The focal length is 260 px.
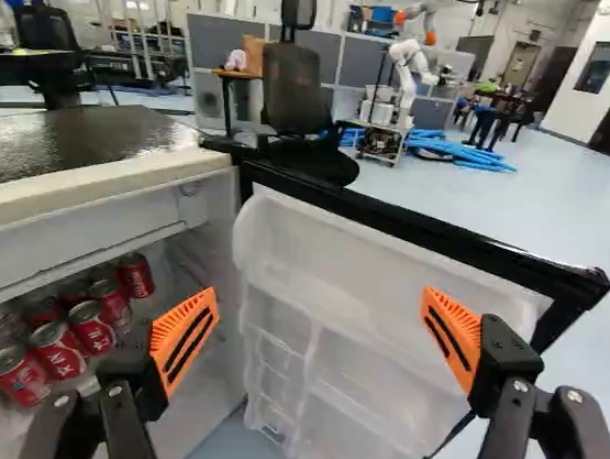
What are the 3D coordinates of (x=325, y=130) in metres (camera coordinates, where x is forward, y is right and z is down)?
(1.690, 0.137, -0.629)

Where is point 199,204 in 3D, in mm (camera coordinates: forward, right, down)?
(519, -202, -48)

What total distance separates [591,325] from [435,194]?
58.07 inches

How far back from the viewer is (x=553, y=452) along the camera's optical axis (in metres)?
0.091

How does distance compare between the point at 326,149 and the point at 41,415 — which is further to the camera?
the point at 326,149

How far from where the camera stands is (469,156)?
3226 millimetres

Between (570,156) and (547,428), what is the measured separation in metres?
6.693

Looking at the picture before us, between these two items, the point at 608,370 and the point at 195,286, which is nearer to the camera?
the point at 195,286

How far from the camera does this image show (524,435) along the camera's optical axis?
0.082 metres

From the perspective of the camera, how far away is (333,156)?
160.1 cm

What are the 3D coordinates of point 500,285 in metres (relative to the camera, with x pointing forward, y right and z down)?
(0.248, 0.195, 0.056)

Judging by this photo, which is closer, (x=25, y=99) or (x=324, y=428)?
(x=324, y=428)

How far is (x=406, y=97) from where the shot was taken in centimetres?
279.3

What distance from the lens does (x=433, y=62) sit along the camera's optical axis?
2869 millimetres

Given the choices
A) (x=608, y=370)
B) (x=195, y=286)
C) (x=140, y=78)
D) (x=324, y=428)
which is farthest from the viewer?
(x=140, y=78)

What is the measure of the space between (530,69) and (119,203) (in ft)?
31.233

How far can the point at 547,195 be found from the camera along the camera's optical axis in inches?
106.23

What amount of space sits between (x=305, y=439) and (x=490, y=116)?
13.837ft

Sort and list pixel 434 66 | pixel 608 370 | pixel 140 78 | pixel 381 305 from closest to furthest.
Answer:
1. pixel 381 305
2. pixel 608 370
3. pixel 434 66
4. pixel 140 78

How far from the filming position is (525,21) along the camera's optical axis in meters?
6.206

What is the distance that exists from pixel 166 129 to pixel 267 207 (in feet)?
0.809

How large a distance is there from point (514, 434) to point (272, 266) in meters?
0.392

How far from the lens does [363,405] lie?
16.89 inches
